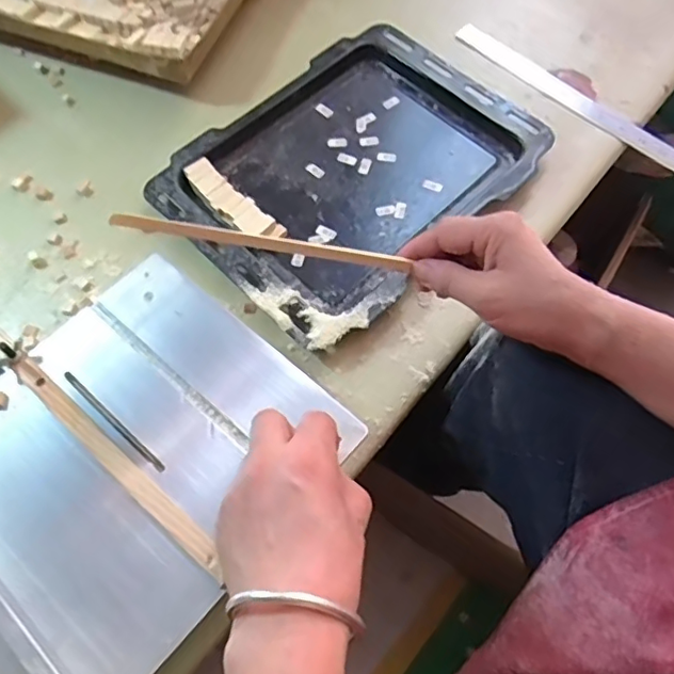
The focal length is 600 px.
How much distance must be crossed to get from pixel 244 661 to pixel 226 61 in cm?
63.4

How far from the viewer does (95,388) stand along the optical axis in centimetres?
43.7

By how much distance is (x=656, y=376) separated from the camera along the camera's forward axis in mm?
374

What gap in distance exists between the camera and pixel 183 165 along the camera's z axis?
0.619m

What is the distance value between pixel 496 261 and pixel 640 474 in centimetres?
16.9

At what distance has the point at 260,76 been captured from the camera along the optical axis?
704mm

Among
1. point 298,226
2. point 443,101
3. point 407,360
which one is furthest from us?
point 443,101

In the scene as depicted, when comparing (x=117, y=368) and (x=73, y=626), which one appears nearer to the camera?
(x=73, y=626)

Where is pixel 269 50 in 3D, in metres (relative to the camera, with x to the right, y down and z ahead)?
(-0.081, -0.344, 0.726)

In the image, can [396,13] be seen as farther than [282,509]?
Yes

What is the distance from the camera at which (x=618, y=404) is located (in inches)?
15.89

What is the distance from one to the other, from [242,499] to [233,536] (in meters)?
0.020

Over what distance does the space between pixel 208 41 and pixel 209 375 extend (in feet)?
1.389

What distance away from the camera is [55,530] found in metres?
0.395

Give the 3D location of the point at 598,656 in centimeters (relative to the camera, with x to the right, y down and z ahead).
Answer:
(15.5, 18.9, 35.8)

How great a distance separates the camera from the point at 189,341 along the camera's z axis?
0.453m

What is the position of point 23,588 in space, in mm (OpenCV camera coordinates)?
(-195, 156, 376)

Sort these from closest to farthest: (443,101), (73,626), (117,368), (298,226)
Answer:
(73,626), (117,368), (298,226), (443,101)

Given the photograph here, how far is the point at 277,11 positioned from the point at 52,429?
23.28 inches

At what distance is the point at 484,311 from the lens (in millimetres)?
405

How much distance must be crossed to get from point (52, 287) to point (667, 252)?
1.299 metres

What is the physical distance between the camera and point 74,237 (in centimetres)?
60.7

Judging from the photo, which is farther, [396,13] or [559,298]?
[396,13]
